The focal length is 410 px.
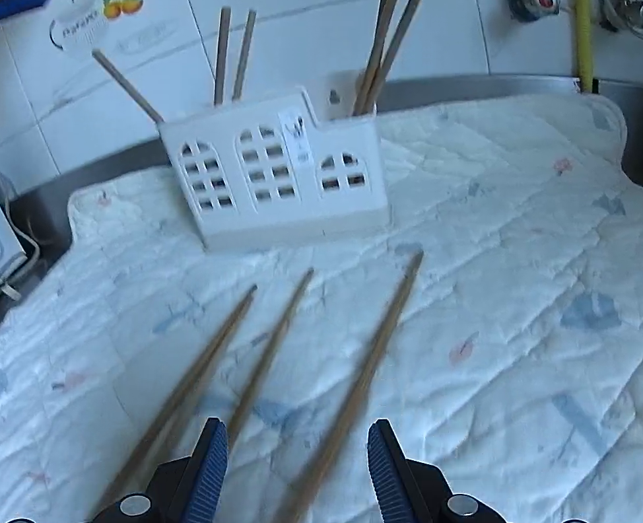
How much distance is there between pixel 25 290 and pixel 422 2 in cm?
67.7

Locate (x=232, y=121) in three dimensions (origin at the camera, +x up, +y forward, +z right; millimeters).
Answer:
(120, 324, -73)

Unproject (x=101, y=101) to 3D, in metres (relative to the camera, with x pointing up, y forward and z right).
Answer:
(0.250, 0.505, -0.313)

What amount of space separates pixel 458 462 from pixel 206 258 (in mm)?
312

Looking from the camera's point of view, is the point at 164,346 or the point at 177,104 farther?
the point at 177,104

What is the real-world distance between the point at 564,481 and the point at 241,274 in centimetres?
29.4

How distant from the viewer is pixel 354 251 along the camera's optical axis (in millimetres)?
343

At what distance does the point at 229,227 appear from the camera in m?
0.387

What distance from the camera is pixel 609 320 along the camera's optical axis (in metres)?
0.209

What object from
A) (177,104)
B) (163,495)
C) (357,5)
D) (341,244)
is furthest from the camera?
(177,104)

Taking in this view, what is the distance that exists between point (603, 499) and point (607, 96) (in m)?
0.443

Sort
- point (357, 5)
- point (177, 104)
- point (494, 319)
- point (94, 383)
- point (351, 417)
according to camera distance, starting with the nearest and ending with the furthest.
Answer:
point (351, 417)
point (494, 319)
point (94, 383)
point (357, 5)
point (177, 104)

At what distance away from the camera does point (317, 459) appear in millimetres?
181

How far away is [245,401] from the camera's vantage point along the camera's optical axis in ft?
0.738

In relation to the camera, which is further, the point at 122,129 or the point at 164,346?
the point at 122,129

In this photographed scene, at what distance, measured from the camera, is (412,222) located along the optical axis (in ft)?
1.216

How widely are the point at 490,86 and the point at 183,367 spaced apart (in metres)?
0.422

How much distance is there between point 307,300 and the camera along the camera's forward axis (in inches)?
11.79

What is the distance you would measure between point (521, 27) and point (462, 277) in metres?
0.333

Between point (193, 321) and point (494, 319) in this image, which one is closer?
point (494, 319)

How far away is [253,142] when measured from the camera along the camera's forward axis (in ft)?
1.093

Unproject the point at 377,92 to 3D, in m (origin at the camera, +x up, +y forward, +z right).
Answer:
(0.134, 0.300, 0.045)

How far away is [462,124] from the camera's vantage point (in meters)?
0.422
